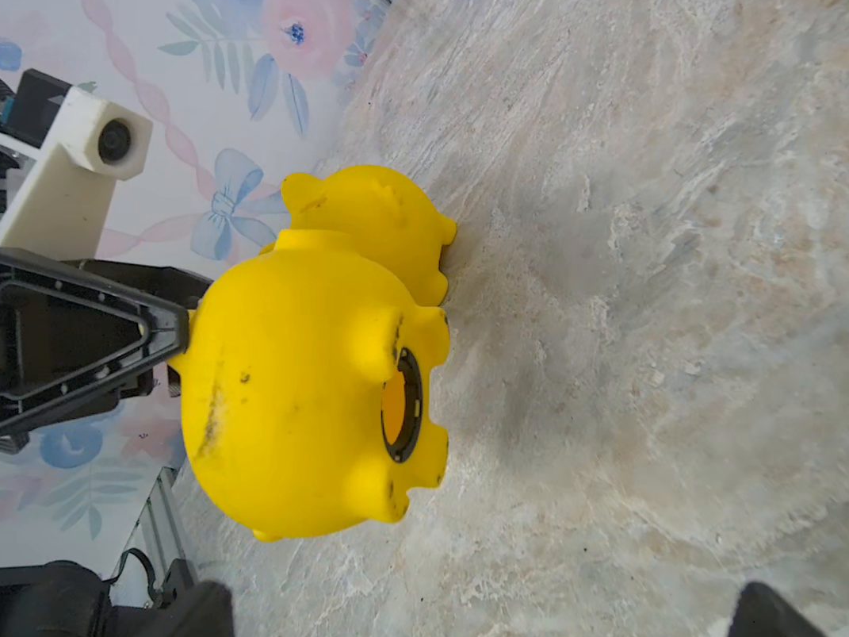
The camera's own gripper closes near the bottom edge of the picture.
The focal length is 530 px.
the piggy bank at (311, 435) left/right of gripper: Left.
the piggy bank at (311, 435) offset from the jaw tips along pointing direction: 83 mm.
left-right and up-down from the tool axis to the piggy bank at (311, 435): Left by 62 mm / down by 31 mm.
